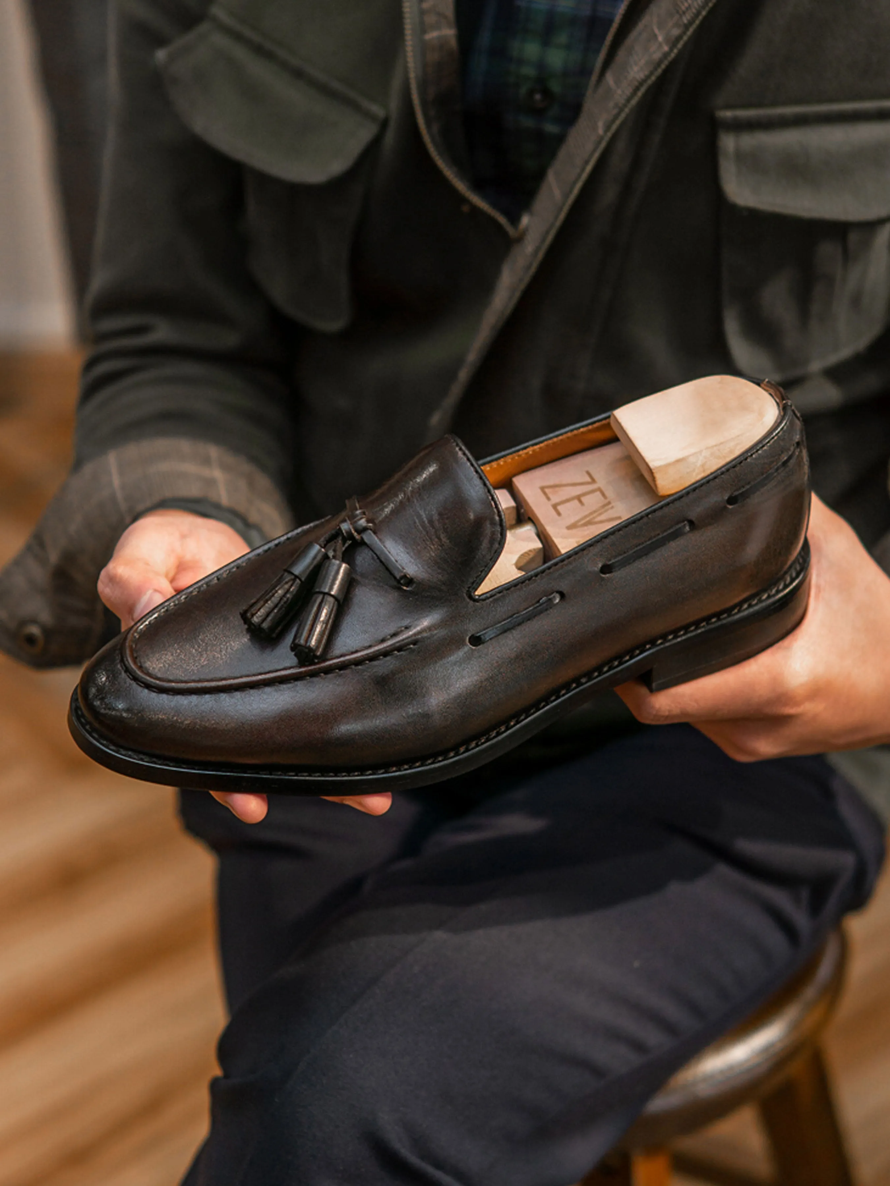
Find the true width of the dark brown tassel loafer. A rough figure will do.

The span of the dark brown tassel loafer from edge to edge is 112 mm.

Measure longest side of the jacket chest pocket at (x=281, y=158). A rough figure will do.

From one end to the other, the jacket chest pocket at (x=281, y=158) is roughly 162 mm.

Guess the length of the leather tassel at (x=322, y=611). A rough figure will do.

At full length, the leather tassel at (x=322, y=611) measures close to 40 mm.

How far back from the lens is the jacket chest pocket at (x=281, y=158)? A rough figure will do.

The depth of the jacket chest pocket at (x=281, y=158) is 751 mm.

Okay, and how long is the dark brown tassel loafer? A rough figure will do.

The estimated length of the dark brown tassel loafer is 287 mm.

